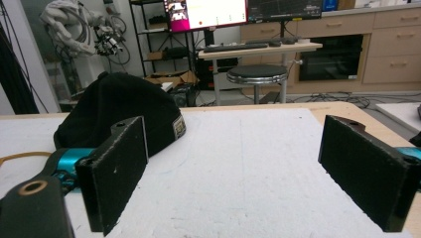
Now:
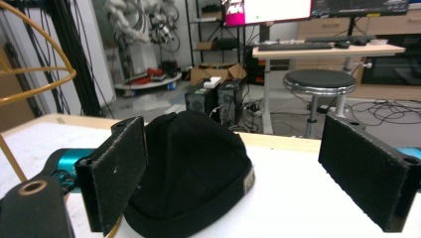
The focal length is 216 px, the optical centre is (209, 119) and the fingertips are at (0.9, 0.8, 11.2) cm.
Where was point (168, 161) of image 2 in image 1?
[100, 107]
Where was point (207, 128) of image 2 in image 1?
[136, 82]
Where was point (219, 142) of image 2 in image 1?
[150, 96]
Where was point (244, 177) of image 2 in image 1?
[173, 122]
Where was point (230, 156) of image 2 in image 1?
[161, 108]
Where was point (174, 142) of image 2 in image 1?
[104, 91]
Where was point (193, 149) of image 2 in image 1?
[124, 99]
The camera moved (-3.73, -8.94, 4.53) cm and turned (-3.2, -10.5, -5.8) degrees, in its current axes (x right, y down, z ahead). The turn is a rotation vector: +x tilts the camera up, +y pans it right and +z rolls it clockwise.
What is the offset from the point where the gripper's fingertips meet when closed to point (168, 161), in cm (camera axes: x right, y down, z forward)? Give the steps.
In image 1: (100, 107)
Lens distortion: small
Without the rotation = (100, 107) rotated by (3.2, 10.5, 5.8) degrees = (148, 88)
Parallax in y = 88 - 161 = -73 px
Pixels from centre = 88 - 119 = -31 px
Depth = (focal length * move down - pixels from centre * move ahead) / parallax = (216 * (-8.94) - (-31) * 4.53) / (-73) = (-1931.04 - (-140.43)) / (-73) = -1790.61 / (-73) = 24.5 cm
Right of the camera = (x - centre x) * depth / focal length = (168 - 209) * 24.5 / 216 = -4.7 cm
Down from the camera = (y - centre y) * depth / focal length = (161 - 119) * 24.5 / 216 = 4.8 cm
Offset = (right, down, depth) - fingertips = (-4.7, 4.8, 24.5) - (0.9, 0.8, 11.2) = (-5.6, 4.0, 13.3) cm
If I closed now, would that point be between the fingertips? no
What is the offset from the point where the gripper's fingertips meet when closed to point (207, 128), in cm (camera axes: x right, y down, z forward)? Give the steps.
In image 1: (136, 82)
Lens distortion: small
Without the rotation = (136, 82) rotated by (3.2, 10.5, 5.8) degrees = (182, 66)
Parallax in y = 66 - 128 = -62 px
Pixels from centre = 66 - 119 = -53 px
Depth = (focal length * move down - pixels from centre * move ahead) / parallax = (216 * (-8.94) - (-53) * 4.53) / (-62) = (-1931.04 - (-240.09)) / (-62) = -1690.95 / (-62) = 27.3 cm
Right of the camera: about -0.4 cm
Down from the camera: about 1.1 cm
Offset = (right, down, depth) - fingertips = (-0.4, 1.1, 27.3) - (0.9, 0.8, 11.2) = (-1.3, 0.3, 16.1) cm
If I closed now, would that point be between the fingertips? no
